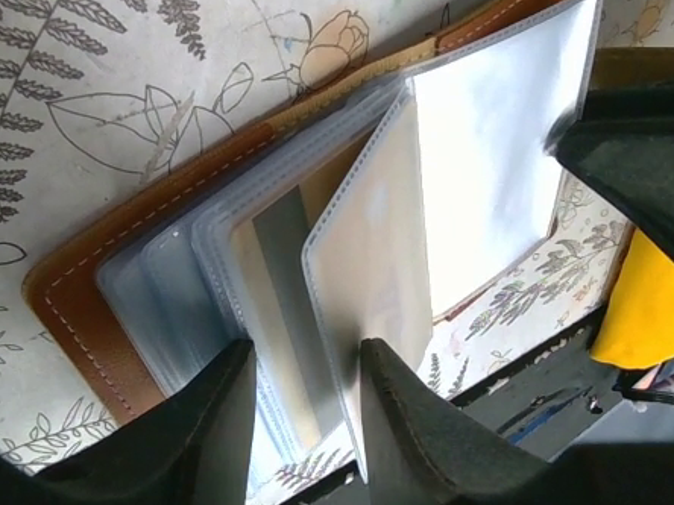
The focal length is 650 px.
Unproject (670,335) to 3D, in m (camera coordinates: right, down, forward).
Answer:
(0.170, 0.043, 0.336)

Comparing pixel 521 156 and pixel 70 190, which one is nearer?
pixel 70 190

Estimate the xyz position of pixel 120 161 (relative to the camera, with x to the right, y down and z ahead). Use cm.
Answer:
(-3.9, -1.7, 11.8)

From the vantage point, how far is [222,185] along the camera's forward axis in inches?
5.20

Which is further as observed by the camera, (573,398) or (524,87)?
(573,398)

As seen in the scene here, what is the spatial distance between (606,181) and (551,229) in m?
0.045

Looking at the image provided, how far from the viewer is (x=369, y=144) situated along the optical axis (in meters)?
0.142

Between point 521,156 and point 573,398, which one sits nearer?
point 521,156

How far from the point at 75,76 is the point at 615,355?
32.4 centimetres

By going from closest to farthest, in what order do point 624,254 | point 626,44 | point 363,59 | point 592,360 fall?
point 363,59 → point 626,44 → point 624,254 → point 592,360

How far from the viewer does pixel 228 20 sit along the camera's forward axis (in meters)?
0.118

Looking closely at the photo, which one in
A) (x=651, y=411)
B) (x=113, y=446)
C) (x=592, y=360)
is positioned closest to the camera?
(x=113, y=446)

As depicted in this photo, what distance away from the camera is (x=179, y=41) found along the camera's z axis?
0.374 ft

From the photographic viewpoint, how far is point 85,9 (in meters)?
0.101

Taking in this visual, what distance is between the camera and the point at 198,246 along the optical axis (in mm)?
128

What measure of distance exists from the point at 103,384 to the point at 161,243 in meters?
0.036

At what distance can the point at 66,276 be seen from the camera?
0.393 feet

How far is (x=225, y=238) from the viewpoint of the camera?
0.422 ft

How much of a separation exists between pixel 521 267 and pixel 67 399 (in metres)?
0.176

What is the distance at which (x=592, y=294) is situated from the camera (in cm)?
32.4

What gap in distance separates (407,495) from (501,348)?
0.214m

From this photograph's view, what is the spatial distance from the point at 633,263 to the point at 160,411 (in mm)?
277

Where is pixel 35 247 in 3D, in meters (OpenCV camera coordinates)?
(-0.054, -0.001, 0.115)
